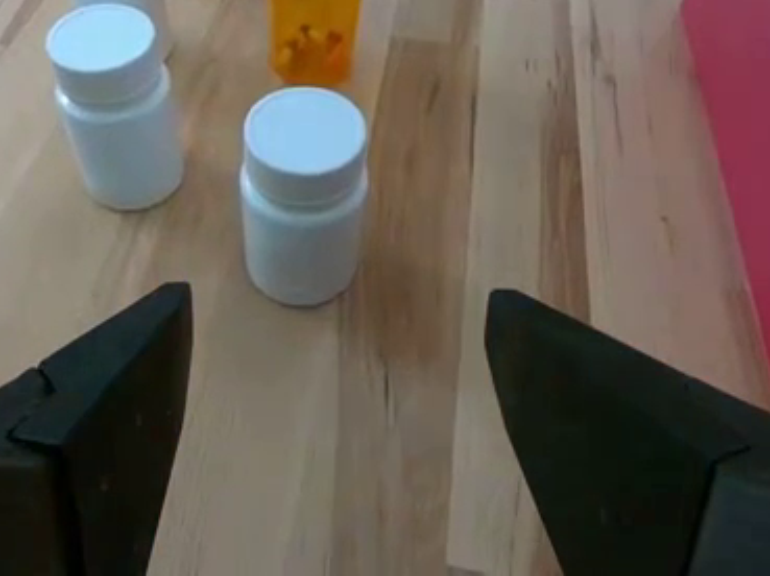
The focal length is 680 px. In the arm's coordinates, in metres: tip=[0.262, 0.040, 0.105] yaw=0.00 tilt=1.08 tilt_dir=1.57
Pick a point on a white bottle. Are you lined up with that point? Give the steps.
White bottle: at (305, 130)
Spot straight below the gripper: (330, 534)
Offset right in the image ≈ -0.006 m
Offset up in the image ≈ 0.087 m
Image right, in the arm's axes = (cos(yaw), sin(yaw)) = (cos(0.00), sin(0.00)) = (1.000, 0.000)
Image up, in the arm's axes = (-sin(yaw), cos(yaw)) = (0.000, 1.000)
Move = offset right · image right + offset up · image up = -0.006 · (1.000, 0.000) + 0.087 · (0.000, 1.000) = (-0.006, 0.087) m
New position = tip + move = (0.262, 0.040) + (-0.006, 0.087) = (0.256, 0.127) m
Distance to move = √((-0.006)² + 0.087²) = 0.087 m
Lined up (within 0.02 m)? 0.087 ≥ 0.02, so no
